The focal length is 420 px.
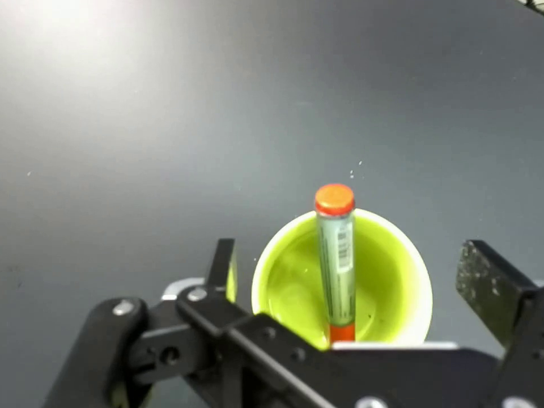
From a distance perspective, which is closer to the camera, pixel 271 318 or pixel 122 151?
pixel 271 318

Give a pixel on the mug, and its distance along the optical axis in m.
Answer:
(405, 266), 0.210 m

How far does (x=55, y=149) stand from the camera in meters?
0.32

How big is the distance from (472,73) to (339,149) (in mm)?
127

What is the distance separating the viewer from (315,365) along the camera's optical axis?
0.264 feet

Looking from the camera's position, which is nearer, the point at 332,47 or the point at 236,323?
the point at 236,323

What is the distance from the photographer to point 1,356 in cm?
28.4

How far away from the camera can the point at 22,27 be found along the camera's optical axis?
1.132 ft

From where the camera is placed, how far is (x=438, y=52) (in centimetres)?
33.9

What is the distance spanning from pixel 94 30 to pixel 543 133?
1.205 ft

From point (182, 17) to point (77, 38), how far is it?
0.289 feet

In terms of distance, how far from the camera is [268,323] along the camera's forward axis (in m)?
0.10

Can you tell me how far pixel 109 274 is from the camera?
29.6 cm

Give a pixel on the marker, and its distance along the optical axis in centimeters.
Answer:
(338, 266), 20.4 centimeters

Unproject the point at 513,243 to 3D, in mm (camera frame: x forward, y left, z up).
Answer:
(302, -175, -29)

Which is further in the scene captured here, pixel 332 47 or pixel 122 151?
pixel 332 47

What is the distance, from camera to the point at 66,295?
293 millimetres

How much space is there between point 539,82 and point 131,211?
1.095 feet

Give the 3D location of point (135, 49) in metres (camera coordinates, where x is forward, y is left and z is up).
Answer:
(0.341, 0.111, 0.126)
